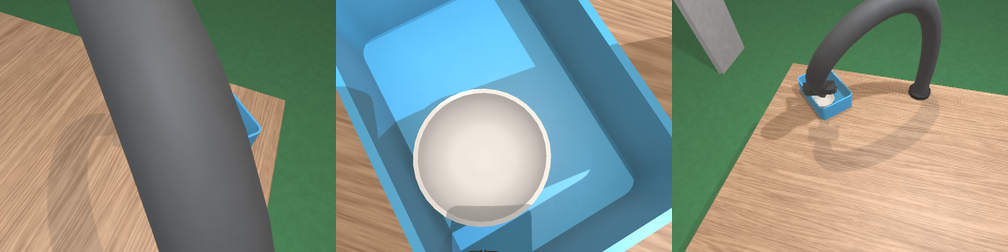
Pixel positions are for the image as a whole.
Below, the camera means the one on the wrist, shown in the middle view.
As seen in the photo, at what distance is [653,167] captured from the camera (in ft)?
0.589

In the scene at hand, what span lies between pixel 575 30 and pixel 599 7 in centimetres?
7.8

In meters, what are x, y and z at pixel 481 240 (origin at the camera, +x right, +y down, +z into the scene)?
(-0.016, 0.082, 0.198)

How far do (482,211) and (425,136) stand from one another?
63 mm

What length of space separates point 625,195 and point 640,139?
0.167 feet

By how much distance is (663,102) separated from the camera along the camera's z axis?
22.3cm

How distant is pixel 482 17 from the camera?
23.1 centimetres

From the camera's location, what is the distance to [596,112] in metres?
0.215

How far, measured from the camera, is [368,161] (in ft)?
0.690

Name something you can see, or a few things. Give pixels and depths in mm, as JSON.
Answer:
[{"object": "bin", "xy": [532, 60], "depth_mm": 225}, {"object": "bowl", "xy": [482, 157], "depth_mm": 205}]

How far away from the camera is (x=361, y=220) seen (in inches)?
7.96

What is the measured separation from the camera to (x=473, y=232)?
0.652 ft

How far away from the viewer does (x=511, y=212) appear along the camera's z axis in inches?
6.92

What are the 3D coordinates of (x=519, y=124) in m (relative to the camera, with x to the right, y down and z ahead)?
(0.011, -0.001, 0.201)

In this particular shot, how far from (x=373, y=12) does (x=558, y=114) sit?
15.7 centimetres
